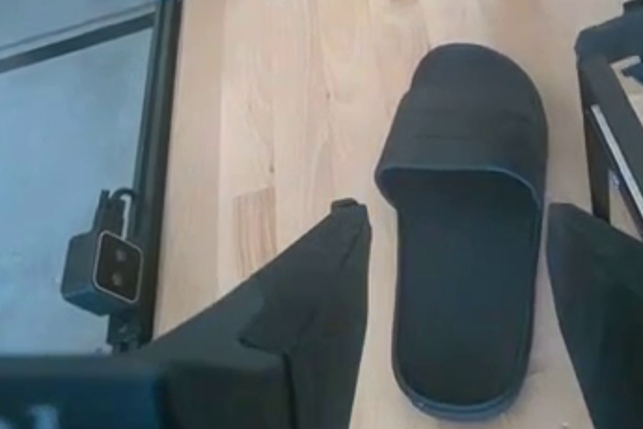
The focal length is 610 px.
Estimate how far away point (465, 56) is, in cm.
44.6
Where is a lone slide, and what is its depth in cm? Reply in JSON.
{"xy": [465, 221], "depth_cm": 38.3}
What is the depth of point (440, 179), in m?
0.389
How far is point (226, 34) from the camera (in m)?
0.576
